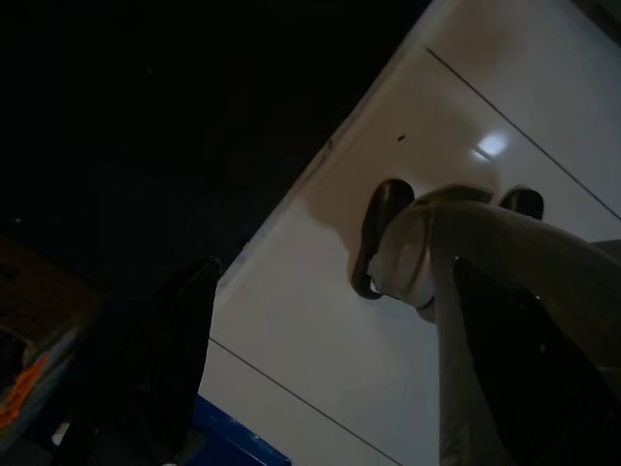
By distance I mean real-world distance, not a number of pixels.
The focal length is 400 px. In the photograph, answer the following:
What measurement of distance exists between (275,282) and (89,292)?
11.70 inches

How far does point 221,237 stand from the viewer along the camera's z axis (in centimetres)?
61.5

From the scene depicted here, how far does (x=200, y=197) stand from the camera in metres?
0.60

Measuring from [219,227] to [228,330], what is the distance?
0.18 metres

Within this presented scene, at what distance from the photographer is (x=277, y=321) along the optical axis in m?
0.67

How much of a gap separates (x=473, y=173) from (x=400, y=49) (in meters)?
0.22

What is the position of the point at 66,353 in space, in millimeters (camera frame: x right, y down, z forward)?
(-384, 189, 611)

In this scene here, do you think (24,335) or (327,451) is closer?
(24,335)

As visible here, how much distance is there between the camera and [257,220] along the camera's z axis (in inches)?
24.12

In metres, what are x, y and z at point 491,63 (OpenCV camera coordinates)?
(0.262, -0.249, 0.581)

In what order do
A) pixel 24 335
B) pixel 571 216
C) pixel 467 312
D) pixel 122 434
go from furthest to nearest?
pixel 571 216
pixel 24 335
pixel 467 312
pixel 122 434

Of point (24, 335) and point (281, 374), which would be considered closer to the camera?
point (24, 335)

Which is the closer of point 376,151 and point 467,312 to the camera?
point 467,312

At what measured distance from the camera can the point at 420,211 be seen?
26.0 cm

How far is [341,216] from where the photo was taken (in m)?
0.63

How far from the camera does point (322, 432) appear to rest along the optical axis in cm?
70.9

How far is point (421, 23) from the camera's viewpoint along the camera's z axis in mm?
563

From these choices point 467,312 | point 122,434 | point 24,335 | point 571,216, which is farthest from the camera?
point 571,216

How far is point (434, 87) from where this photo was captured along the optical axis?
0.59 metres

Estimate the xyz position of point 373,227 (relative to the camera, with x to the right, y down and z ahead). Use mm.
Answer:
(92, -7, 617)

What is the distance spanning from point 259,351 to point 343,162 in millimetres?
350

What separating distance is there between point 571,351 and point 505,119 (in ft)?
2.01

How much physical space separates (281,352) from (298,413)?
0.12 meters
